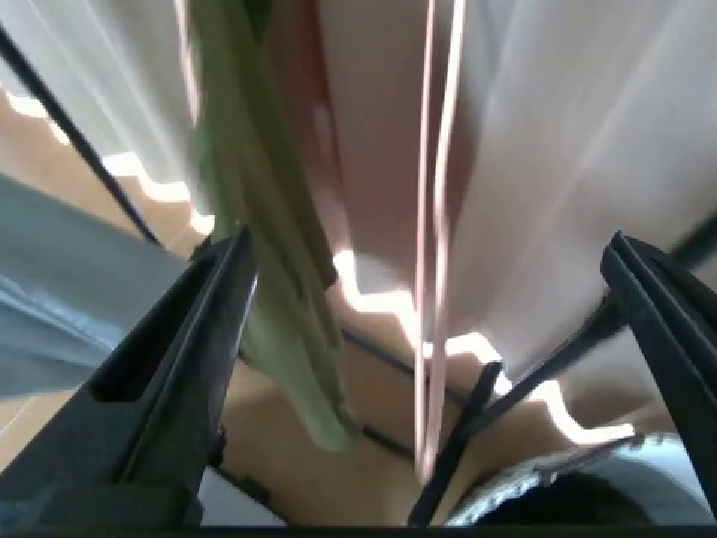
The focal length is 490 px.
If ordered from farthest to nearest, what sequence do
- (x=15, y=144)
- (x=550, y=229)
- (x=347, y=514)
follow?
(x=15, y=144) > (x=347, y=514) > (x=550, y=229)

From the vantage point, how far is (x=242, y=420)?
103.9cm

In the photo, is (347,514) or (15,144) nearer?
(347,514)

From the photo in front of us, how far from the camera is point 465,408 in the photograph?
0.992 meters

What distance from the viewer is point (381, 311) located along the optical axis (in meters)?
1.106

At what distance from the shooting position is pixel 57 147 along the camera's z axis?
1.377 metres

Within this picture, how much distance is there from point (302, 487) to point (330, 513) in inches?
2.97

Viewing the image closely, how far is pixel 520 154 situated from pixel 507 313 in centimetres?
41.5

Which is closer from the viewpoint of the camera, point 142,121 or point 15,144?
point 142,121

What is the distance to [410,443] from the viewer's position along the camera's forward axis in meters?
1.002

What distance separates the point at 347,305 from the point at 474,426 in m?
0.387

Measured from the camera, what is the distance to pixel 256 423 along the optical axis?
1.036 meters

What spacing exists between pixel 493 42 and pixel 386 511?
869 mm

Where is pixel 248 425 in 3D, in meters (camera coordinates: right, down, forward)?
(-0.229, 0.328, 1.036)

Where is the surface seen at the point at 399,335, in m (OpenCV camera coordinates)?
(0.094, 0.149, 1.085)

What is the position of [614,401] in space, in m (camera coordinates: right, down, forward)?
(0.431, 0.223, 0.778)

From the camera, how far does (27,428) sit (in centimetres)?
107.8

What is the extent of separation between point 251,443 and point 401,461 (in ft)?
1.023

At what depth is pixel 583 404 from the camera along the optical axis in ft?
2.826

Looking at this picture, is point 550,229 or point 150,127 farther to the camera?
point 150,127

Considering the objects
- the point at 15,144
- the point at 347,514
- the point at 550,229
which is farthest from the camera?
the point at 15,144

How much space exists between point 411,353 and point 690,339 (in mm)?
993

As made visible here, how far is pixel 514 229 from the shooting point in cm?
66.4
